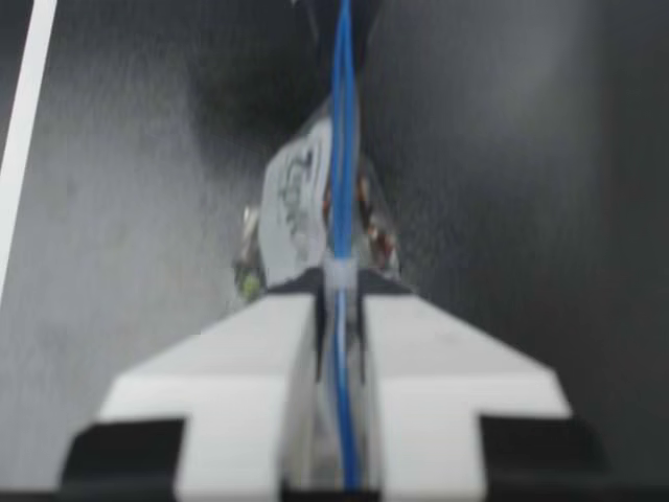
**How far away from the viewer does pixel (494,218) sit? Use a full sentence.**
Pixel (494,218) sits 31.8 cm from the camera.

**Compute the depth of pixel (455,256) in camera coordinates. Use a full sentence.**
Pixel (455,256) is at a depth of 31.0 cm.

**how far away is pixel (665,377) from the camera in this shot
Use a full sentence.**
Pixel (665,377) appears at a camera distance of 30.7 cm.

